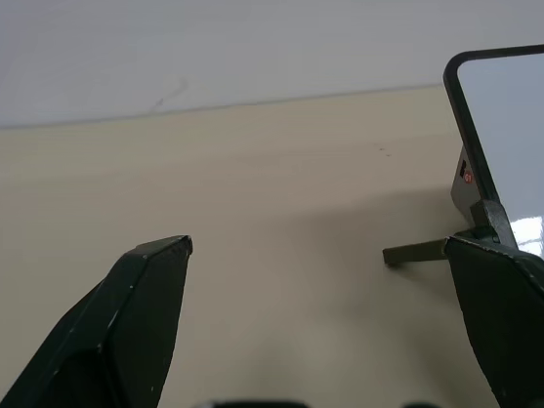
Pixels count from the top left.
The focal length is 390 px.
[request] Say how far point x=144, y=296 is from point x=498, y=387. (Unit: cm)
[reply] 7.2 centimeters.
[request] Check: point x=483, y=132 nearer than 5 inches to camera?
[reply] No.
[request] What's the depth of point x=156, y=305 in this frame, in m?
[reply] 0.077 meters.
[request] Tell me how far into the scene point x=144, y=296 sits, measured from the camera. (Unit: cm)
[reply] 7.1 centimeters.
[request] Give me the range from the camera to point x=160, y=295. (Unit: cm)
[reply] 7.9 centimeters.
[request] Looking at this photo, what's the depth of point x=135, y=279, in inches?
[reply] 2.7 inches.
